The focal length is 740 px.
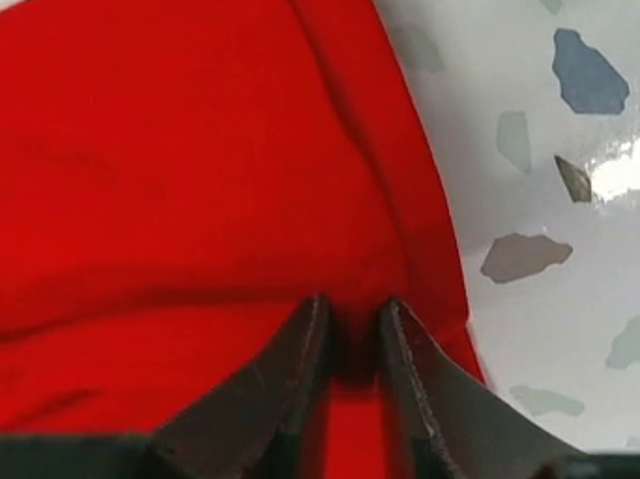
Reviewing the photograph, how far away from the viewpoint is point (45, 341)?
209 millimetres

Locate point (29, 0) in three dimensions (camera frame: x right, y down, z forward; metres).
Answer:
(-0.068, -0.056, 0.175)

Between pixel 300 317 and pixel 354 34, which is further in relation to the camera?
pixel 354 34

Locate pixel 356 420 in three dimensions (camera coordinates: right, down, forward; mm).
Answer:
(10, 48, 196)

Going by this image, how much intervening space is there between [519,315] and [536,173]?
3.6 cm

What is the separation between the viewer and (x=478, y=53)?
0.158m

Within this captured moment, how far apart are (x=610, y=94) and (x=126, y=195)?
0.117 m

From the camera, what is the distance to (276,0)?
160mm

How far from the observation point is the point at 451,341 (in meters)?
0.179

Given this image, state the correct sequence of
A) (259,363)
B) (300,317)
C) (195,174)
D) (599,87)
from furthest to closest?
(195,174) > (599,87) > (300,317) > (259,363)

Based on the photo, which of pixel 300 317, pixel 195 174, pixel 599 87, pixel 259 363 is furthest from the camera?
pixel 195 174

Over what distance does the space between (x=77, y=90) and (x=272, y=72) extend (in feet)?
0.161

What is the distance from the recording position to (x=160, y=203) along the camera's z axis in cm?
18.4

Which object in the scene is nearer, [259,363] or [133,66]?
[259,363]

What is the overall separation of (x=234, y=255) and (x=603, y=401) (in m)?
0.098

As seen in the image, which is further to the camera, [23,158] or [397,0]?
[23,158]

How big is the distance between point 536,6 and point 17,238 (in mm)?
143

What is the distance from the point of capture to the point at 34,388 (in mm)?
217

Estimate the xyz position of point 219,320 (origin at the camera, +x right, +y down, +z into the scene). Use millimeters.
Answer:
(-26, 21, 194)

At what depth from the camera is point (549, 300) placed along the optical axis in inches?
6.87

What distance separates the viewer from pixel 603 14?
14.9cm

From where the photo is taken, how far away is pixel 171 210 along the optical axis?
184 mm
